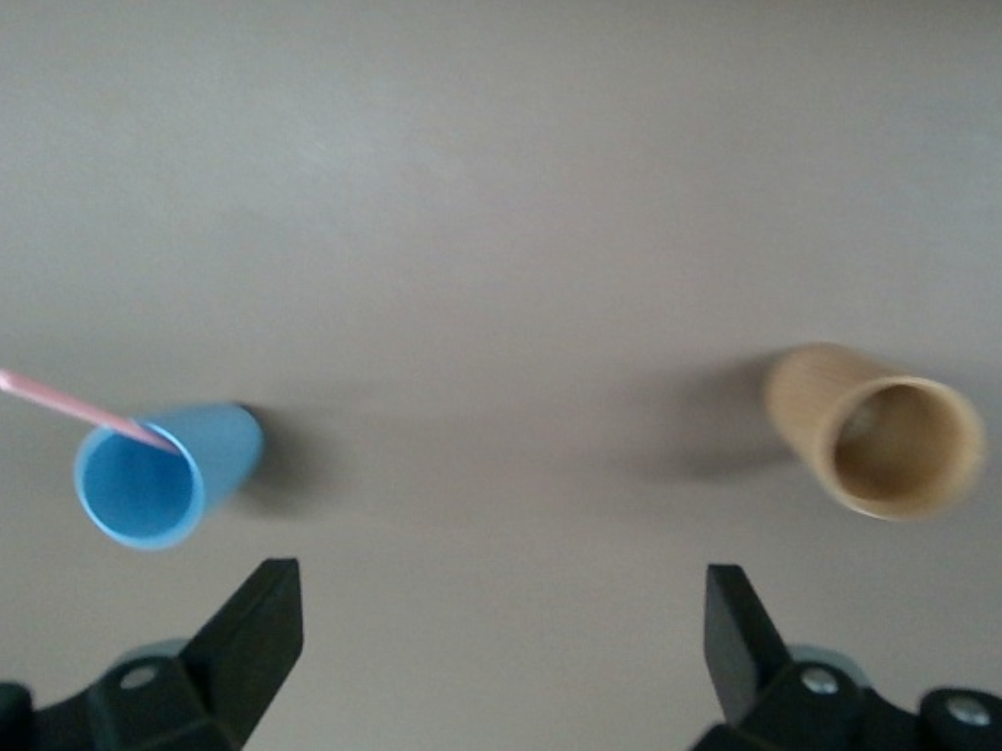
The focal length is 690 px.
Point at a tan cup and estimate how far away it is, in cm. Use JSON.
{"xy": [890, 440], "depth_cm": 44.5}
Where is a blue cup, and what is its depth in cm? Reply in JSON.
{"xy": [143, 493], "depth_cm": 45.7}
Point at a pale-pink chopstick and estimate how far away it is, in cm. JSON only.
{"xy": [8, 379], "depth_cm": 35.9}
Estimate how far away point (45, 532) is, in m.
0.538
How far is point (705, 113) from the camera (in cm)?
46.8
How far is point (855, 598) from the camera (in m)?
0.507
